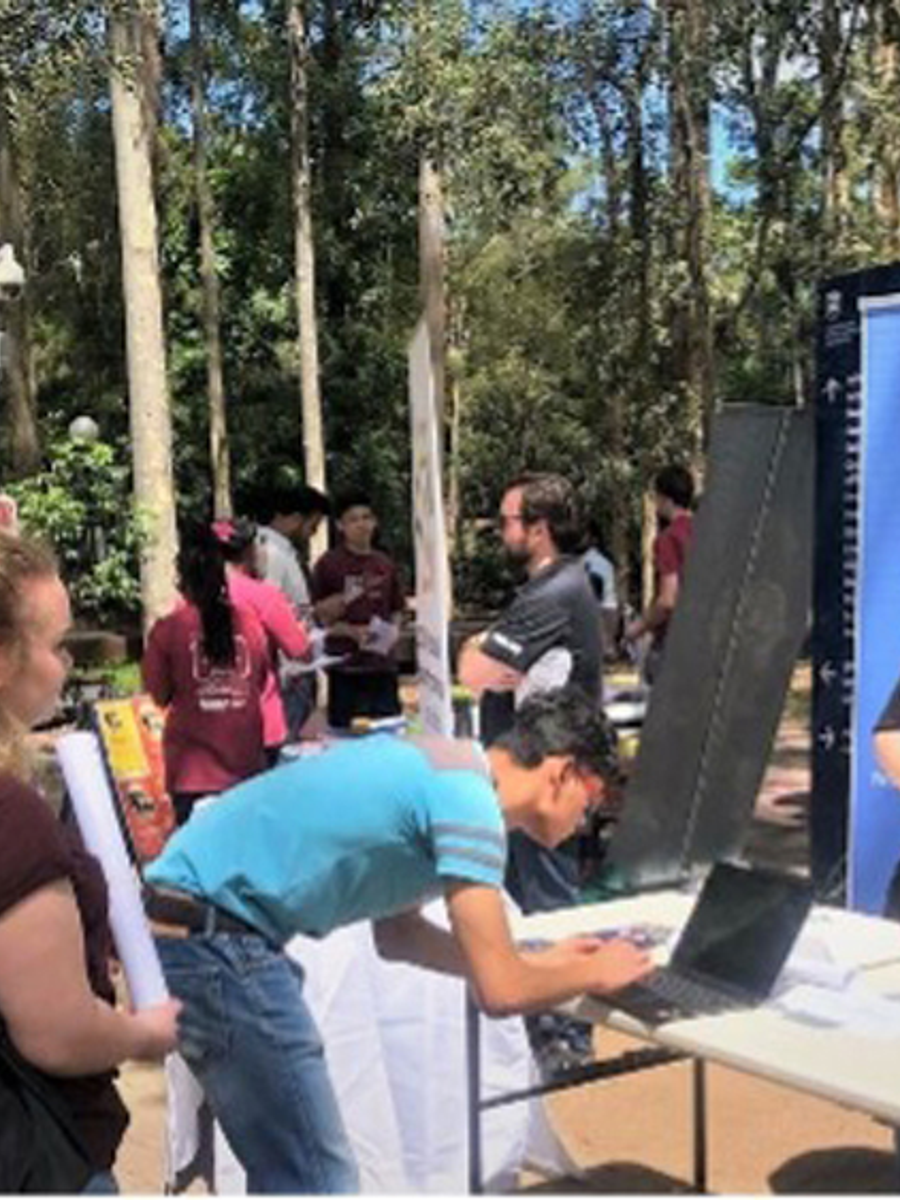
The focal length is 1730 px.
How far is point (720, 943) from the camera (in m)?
2.898
